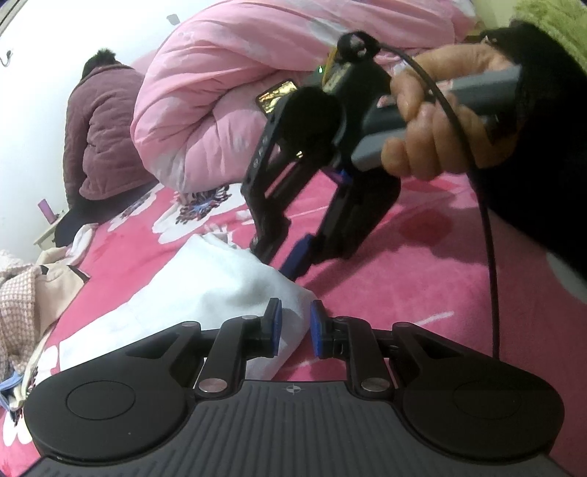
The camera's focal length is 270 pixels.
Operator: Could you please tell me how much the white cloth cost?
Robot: Sorry, the photo can't show that.
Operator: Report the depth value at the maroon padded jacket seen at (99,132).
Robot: 69.9 cm
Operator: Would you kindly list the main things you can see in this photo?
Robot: I can see a white cloth, pink floral bedding, a pale pink puffy cover, a padded jacket, a hand holding a black gripper device with a cable, and black gripper jaws in the foreground.
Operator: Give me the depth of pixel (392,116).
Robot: 15.2 cm
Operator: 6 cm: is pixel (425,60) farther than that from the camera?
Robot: yes
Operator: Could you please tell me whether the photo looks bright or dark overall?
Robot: It looks bright overall.
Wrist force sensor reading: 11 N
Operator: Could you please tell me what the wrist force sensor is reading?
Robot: The wrist force sensor is reading 11 N.
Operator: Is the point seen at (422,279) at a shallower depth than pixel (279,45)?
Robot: yes
